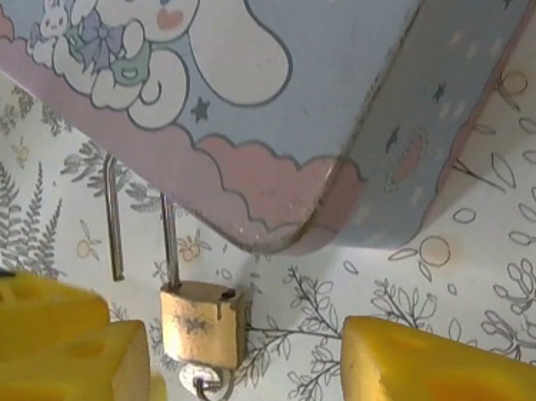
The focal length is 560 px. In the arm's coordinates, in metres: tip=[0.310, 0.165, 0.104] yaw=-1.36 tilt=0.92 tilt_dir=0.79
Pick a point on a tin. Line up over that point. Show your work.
Tin: pixel (349, 6)
Spot straight below the gripper: (424, 321)
Gap right in the picture ~ 0.016 m, after correcting for the viewing angle (in raw pixels, the point is left of the landing spot)
Gap up in the picture ~ 0.065 m
Picture right, in the arm's axes = (cos(yaw), sin(yaw)) = (cos(-1.36), sin(-1.36)) = (0.209, -0.978)
Picture up, in the arm's axes = (-sin(yaw), cos(yaw)) = (0.978, 0.209)
Move = gap right * picture right + gap up * picture up = 0.016 * (0.209, -0.978) + 0.065 * (0.978, 0.209) = (0.067, -0.002) m
Target = tip + move = (0.310, 0.165) + (0.067, -0.002) = (0.377, 0.163) m
Distance to move = sqrt(0.067**2 + (-0.002)**2) = 0.067 m
Lined up before moving (within 0.02 m)? 0.067 >= 0.02, so no
